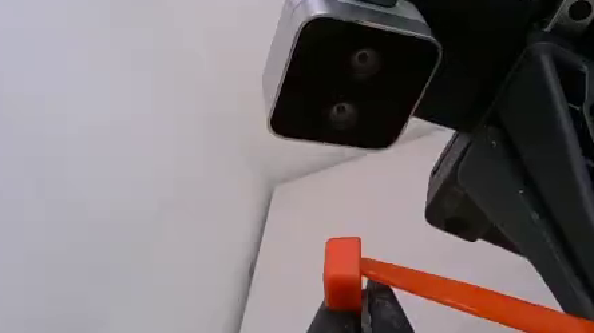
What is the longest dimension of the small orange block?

0.4 inches.

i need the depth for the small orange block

3.0 inches.

